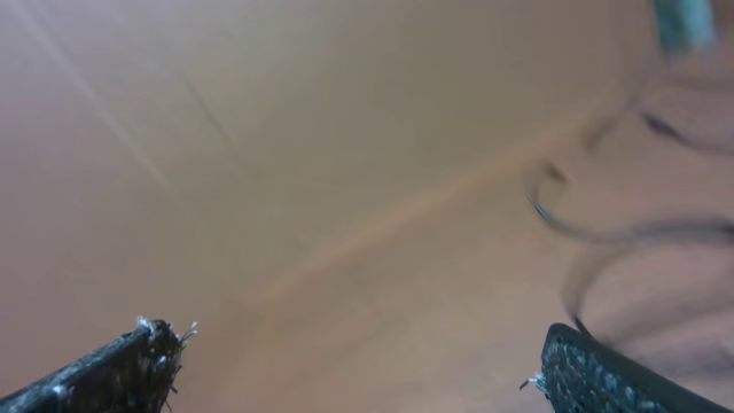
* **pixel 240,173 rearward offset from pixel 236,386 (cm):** 14.8
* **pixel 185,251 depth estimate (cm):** 67.1
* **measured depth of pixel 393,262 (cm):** 52.3
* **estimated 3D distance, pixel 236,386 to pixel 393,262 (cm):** 26.0
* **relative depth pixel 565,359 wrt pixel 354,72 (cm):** -48.6
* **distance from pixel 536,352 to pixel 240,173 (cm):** 50.3
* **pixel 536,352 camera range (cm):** 30.3
